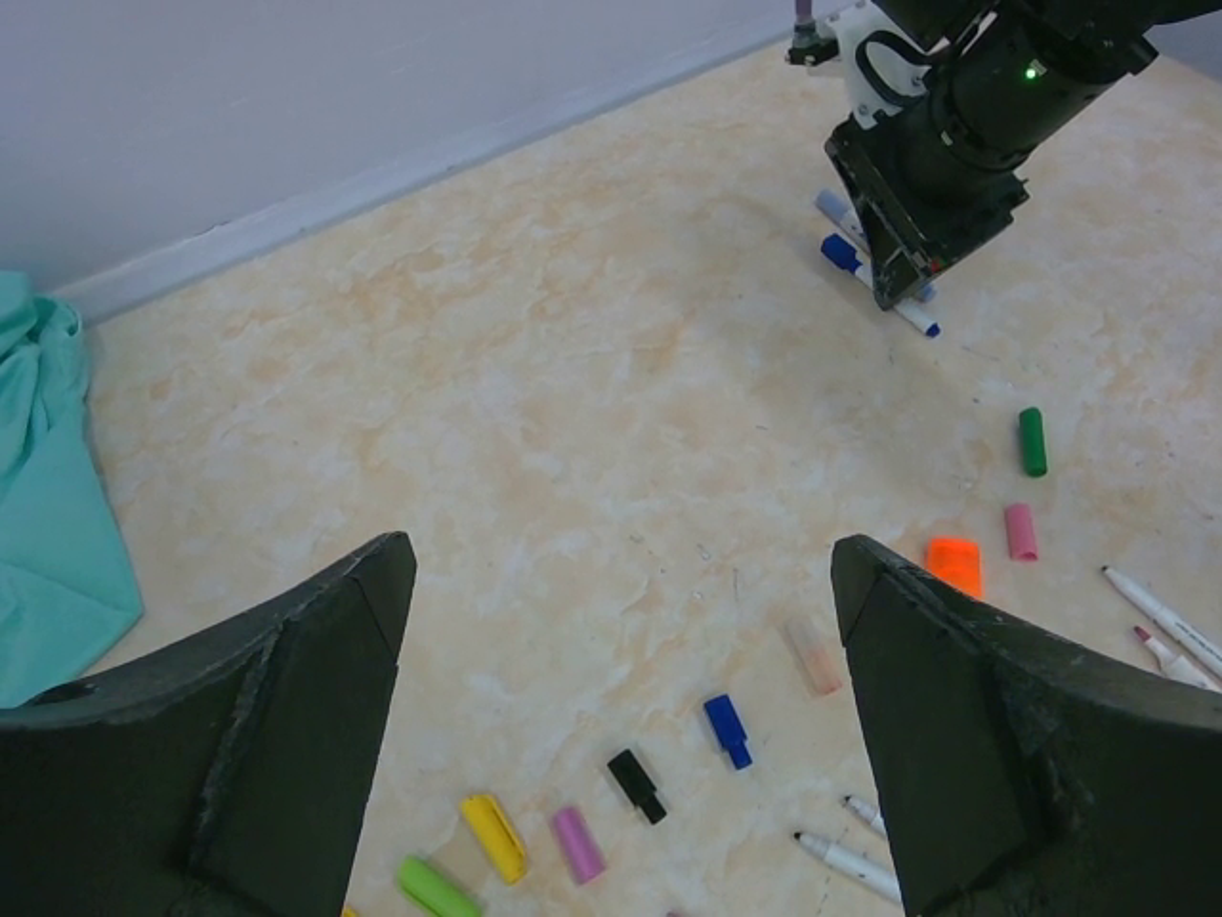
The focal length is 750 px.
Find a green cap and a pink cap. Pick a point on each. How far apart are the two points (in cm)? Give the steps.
Green cap: pixel (422, 883), depth ≈ 32.6 cm
Pink cap: pixel (583, 854), depth ≈ 33.0 cm
Difference in the image plane ≈ 7.2 cm
Depth difference = 33.0 - 32.6 = 0.4 cm
Total distance = sqrt(difference in the image plane^2 + depth difference^2) = sqrt(7.2^2 + 0.4^2) = 7.2 cm
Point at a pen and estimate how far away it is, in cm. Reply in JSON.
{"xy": [833, 858], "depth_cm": 32.3}
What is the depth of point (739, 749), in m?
0.348
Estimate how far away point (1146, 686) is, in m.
0.076
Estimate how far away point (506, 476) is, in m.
0.449
